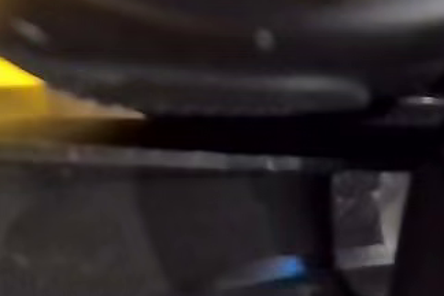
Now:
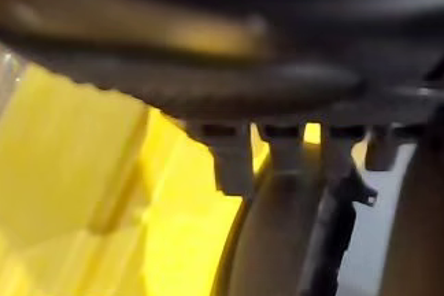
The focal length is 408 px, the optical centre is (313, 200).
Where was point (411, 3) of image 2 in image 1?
moved
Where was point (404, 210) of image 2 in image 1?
on the gripper
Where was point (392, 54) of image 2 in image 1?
on the gripper
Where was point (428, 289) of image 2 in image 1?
on the gripper
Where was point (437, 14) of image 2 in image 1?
on the gripper
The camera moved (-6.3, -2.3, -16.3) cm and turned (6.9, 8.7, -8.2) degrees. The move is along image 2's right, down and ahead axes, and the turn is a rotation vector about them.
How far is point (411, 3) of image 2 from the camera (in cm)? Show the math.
Same point in image 1: it moved, so can't triangulate
Depth ≈ 4.3 cm
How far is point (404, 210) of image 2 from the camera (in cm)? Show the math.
Same point in image 1: it moves with the camera, so can't triangulate
Depth ≈ 7.0 cm
